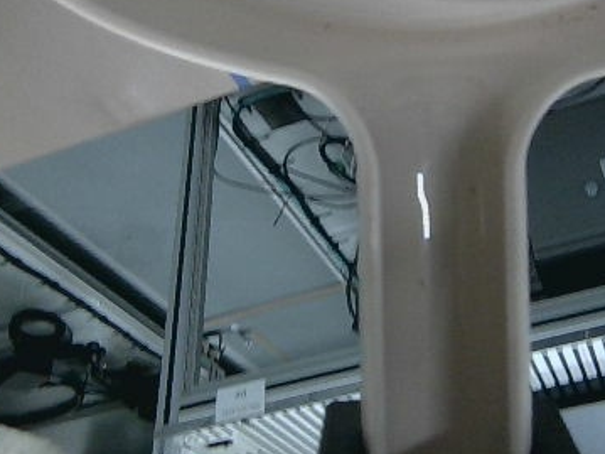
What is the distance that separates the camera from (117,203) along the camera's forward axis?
1966 mm

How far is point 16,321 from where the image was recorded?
2178mm

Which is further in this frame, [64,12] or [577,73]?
[64,12]

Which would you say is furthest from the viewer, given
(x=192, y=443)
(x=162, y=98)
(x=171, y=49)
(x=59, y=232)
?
(x=59, y=232)

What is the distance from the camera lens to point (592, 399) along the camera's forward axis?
3.599 feet

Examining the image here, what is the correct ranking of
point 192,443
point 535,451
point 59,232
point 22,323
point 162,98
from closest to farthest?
point 535,451
point 162,98
point 192,443
point 59,232
point 22,323

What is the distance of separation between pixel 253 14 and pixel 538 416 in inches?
4.13

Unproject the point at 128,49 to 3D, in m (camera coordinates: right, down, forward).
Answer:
(-0.120, -0.123, 0.551)

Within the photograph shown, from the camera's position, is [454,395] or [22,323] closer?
[454,395]

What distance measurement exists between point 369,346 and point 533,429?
30mm

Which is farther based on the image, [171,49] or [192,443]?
[192,443]

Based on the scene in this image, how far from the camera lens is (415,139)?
139 mm

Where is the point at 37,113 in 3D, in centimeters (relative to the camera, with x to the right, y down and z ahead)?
(-19.6, -8.5, 60.2)

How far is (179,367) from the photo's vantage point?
1191 mm

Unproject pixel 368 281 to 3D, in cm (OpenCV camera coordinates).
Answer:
(1.1, 0.9, 13.5)

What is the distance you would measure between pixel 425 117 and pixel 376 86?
0.011 metres

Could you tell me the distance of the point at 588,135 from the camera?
1455 millimetres

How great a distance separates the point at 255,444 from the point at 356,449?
1078mm

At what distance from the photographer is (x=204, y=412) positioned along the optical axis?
1.133 meters

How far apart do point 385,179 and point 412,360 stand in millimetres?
31

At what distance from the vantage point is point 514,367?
0.128 meters

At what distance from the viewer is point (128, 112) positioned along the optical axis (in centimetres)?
60.4
